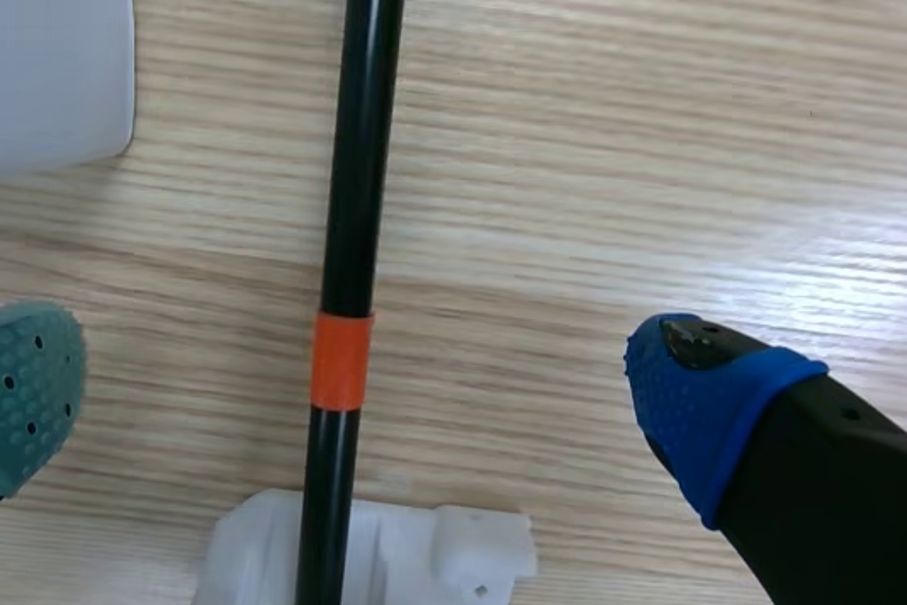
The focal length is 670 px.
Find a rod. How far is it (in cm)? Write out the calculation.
Pixel: (354, 214)
Opposite edges: (320, 305), (370, 310)
Span in the image = sqrt((370 - 320)**2 + (310 - 305)**2) = 50 px
True span ~ 1.1 cm
Distance = focal length * true span / span in the image = 670 * 1.1 / 50 = 14.7 cm
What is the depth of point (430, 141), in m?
0.159
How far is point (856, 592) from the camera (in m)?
0.070
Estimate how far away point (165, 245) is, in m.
0.164
